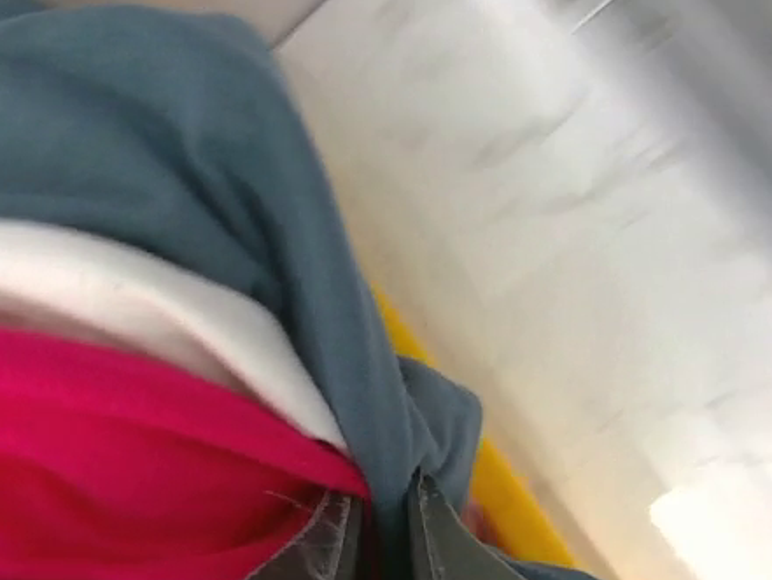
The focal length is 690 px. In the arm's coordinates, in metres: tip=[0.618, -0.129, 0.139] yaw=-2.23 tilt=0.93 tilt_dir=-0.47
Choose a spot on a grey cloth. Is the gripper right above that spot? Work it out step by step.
Grey cloth: pixel (144, 128)
Spot straight below the gripper: (387, 490)
Gap right in the image: about -0.057 m
Gap up in the image: about 0.084 m
Image right, in the arm's axes = (cos(yaw), sin(yaw)) = (cos(-2.23), sin(-2.23)) = (-0.612, -0.790)
Image up, in the arm's axes = (-sin(yaw), cos(yaw)) = (0.790, -0.612)
Move = gap right * image right + gap up * image up = -0.057 * (-0.612, -0.790) + 0.084 * (0.790, -0.612) = (0.101, -0.006) m
New position = tip + move = (0.618, -0.129) + (0.101, -0.006) = (0.719, -0.135) m
Distance to move = sqrt(0.101^2 + (-0.006)^2) = 0.101 m
Lined up (within 0.02 m)? 0.101 >= 0.02, so no
